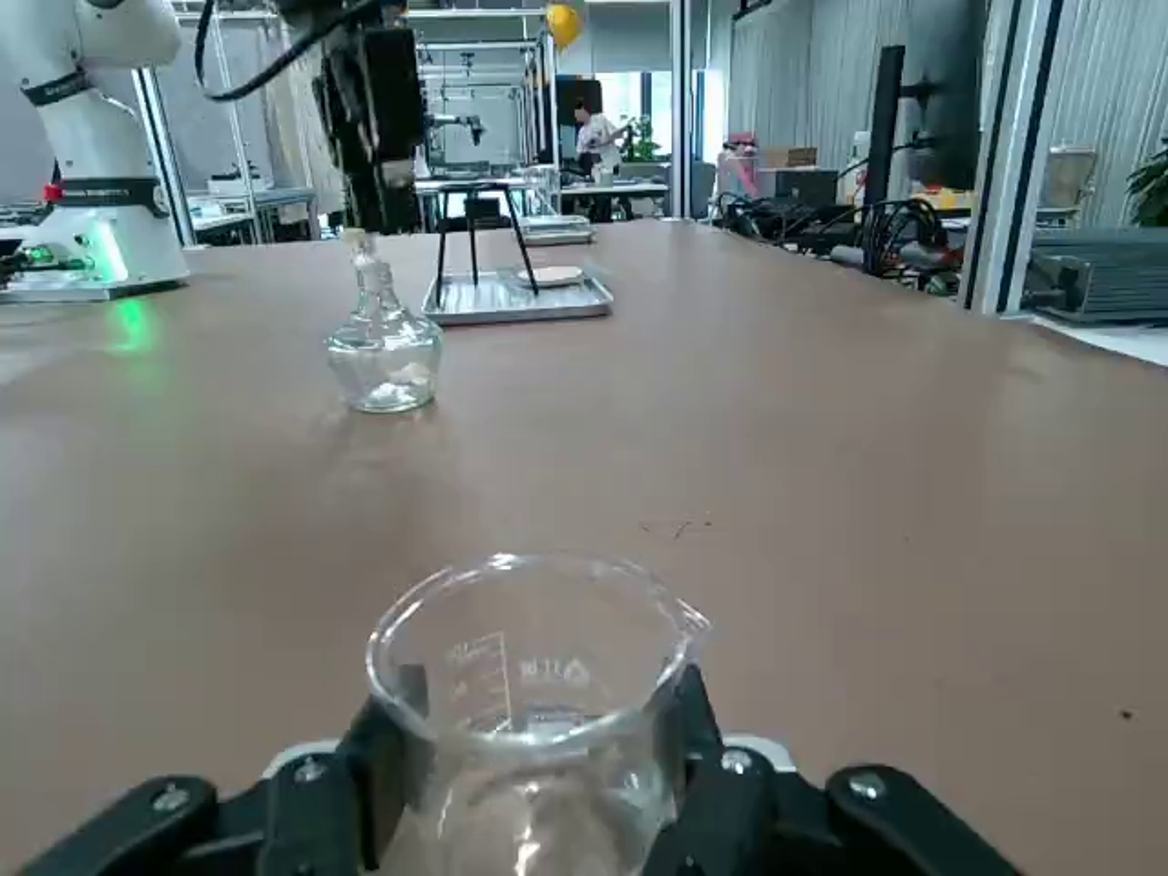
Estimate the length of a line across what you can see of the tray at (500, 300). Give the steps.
Real size: about 20.4 cm
Opposite edges: (425, 301), (607, 290)
Size in the image = sqrt((607 - 425)^2 + (301 - 290)^2) = 182 px
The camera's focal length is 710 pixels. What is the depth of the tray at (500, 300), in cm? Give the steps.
Distance from the camera = focal length * real size / size in the image = 710 * 20.4 / 182 = 79.6 cm
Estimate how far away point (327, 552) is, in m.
0.301
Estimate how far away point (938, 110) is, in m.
1.226
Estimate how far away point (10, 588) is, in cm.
28.2
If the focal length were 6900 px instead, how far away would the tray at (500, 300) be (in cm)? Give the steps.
Distance from the camera = focal length * real size / size in the image = 6900 * 20.4 / 182 = 773.4 cm
